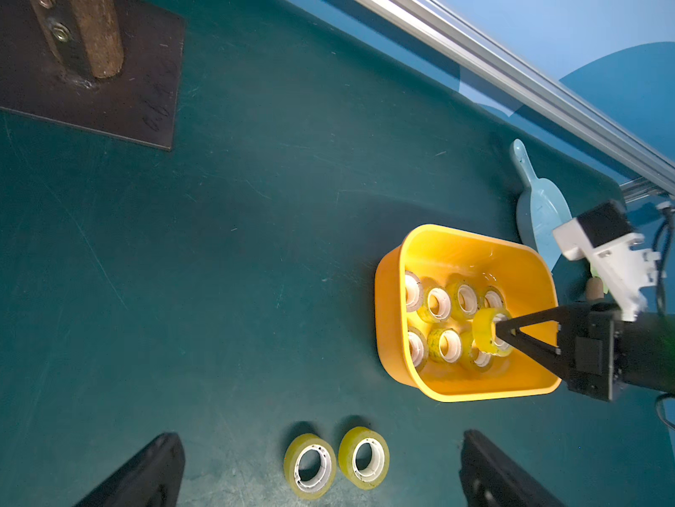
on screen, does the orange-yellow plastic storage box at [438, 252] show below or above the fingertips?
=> above
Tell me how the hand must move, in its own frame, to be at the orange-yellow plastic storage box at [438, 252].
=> 5.6in right; 2.1in down; 10.1in forward
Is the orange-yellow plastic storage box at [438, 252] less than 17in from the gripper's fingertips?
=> yes
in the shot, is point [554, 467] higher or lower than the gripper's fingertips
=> lower
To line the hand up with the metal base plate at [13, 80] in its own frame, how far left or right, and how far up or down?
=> 9.7in left; 4.4in up
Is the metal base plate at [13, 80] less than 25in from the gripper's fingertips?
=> yes
